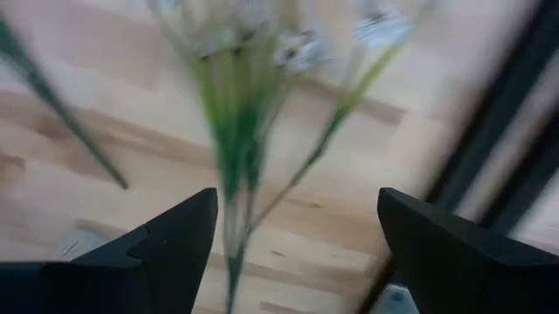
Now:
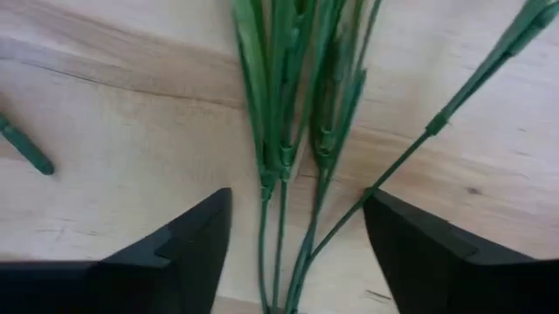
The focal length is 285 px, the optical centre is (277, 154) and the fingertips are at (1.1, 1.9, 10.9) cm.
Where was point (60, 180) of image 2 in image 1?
[130, 191]
